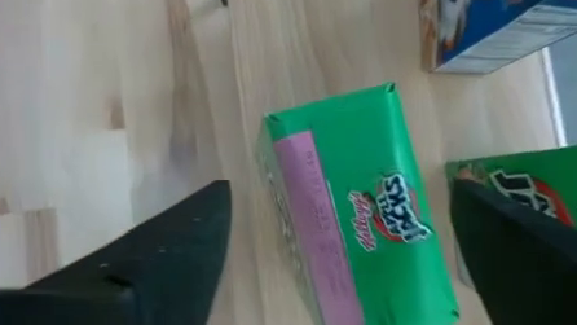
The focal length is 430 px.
### Relative to the gripper's current aim, how far over and up or down is the green cereal box seen at (x=356, y=220)? A rough figure will do.
0 cm to the right and 1 cm down

### In this picture, how far from the camera is the green cereal box seen at (x=356, y=220)? A rough figure will do.
12 cm

